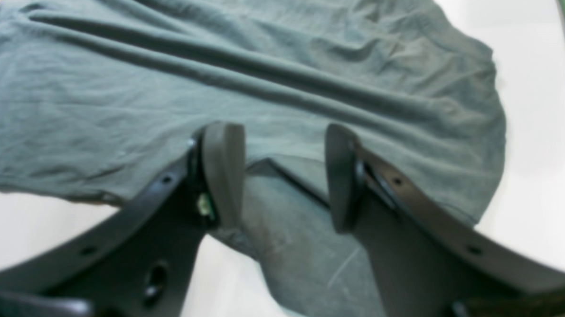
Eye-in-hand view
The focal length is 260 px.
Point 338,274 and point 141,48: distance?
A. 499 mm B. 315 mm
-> B
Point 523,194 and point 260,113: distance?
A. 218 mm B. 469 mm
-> A
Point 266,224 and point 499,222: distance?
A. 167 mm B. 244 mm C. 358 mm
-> A
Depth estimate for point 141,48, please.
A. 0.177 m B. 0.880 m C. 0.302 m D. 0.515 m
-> C
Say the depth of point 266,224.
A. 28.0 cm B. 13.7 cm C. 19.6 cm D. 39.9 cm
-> C
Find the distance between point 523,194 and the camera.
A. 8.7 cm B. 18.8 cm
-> B
